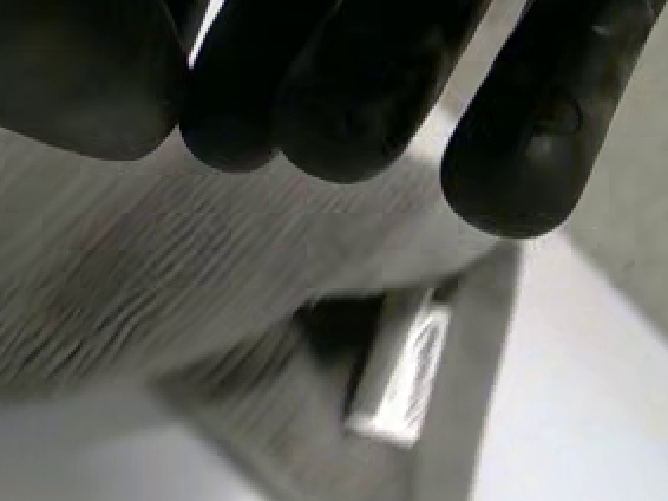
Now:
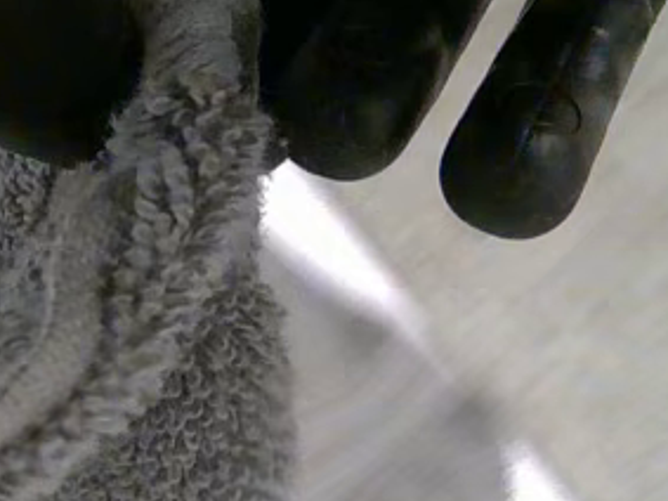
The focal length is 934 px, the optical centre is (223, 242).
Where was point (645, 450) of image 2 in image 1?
[643, 197]
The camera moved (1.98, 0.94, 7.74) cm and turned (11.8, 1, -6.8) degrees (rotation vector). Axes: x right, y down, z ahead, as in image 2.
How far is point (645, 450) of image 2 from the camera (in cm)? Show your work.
Same point in image 1: (643, 197)
Lens distortion: small
With the camera's turn undone = (643, 197) rotated by (-11.8, -1, 6.8) degrees = (621, 440)
Shift in x = 621 − 645 = -24 px
Pixels from centre = 621 − 223 = 398 px
Depth = (focal length × move right − pixels from centre × move ahead) / shift = (934 × 1.98 − 398 × 7.74) / (-24) = (1849.32 − 3080.52) / (-24) = -1231.2 / (-24) = 51.3 cm
